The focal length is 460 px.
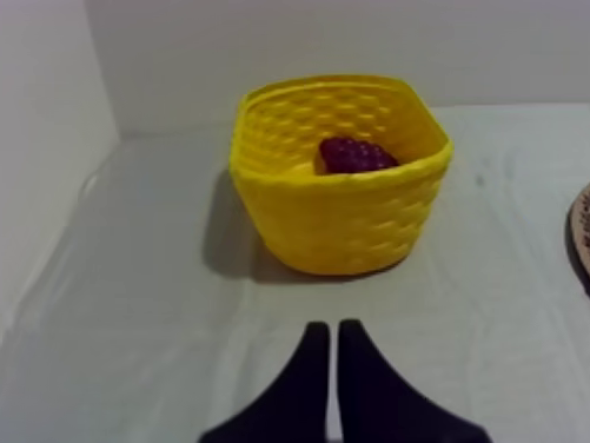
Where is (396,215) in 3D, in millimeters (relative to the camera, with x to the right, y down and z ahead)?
(81, -5, 358)

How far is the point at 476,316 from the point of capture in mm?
341

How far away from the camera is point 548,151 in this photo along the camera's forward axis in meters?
0.514

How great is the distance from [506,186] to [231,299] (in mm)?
319

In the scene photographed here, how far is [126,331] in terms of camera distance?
0.387 m

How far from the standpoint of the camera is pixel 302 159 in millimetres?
532

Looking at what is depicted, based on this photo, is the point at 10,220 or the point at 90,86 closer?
the point at 10,220

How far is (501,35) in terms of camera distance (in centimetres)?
61.1

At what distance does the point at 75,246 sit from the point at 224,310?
23.7cm

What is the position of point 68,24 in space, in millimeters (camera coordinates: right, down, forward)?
(-333, -286, 560)

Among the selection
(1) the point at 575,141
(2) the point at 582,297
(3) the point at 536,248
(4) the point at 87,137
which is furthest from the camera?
(4) the point at 87,137

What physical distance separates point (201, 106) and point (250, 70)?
98 mm

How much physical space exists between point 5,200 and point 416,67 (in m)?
0.589

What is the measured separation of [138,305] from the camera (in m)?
0.412

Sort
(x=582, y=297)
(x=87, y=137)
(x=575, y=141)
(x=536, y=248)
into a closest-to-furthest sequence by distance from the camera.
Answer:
(x=582, y=297) → (x=536, y=248) → (x=575, y=141) → (x=87, y=137)

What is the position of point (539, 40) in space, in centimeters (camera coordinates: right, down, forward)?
(38.5, -29.1, 60.7)

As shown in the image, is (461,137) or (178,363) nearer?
(178,363)

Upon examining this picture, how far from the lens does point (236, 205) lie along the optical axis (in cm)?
51.9

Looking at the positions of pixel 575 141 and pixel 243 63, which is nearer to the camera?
pixel 575 141

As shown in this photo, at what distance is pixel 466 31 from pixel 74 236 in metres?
0.623

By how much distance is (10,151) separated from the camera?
1.444 ft

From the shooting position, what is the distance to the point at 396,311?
1.186 ft

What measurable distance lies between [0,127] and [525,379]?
0.557 m
